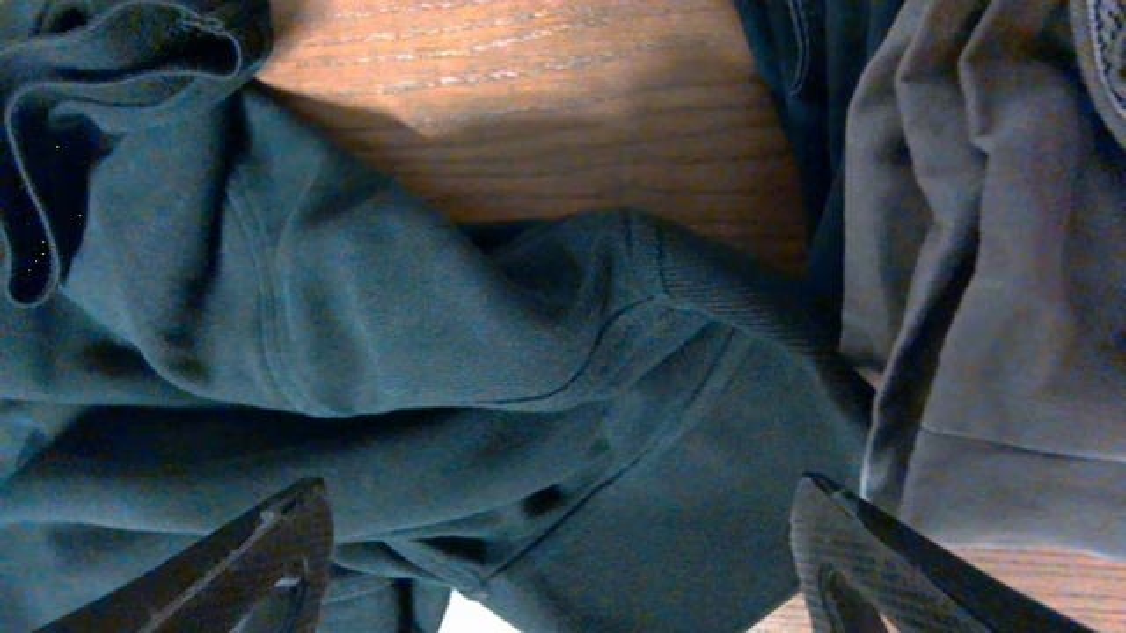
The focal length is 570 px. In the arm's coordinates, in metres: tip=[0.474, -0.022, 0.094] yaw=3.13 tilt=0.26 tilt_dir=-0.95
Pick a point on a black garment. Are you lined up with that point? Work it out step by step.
Black garment: at (560, 394)
Where the gripper would land: (600, 371)
Gap right in the picture ≈ -0.012 m
Gap up in the picture ≈ -0.008 m
Picture right, in the arm's axes = (cos(yaw), sin(yaw)) = (cos(3.13), sin(3.13)) = (-1.000, 0.012)
Picture up, in the arm's axes = (-sin(yaw), cos(yaw)) = (-0.012, -1.000)
Move = gap right × picture right + gap up × picture up = -0.012 × (-1.000, 0.012) + (-0.008) × (-0.012, -1.000) = (0.012, 0.008) m
Goal = tip + move = (0.474, -0.022) + (0.012, 0.008) = (0.486, -0.014) m
Length of the move = √(0.012² + 0.008²) = 0.014 m
Lined up (within 0.02 m)? 0.014 < 0.02, so yes
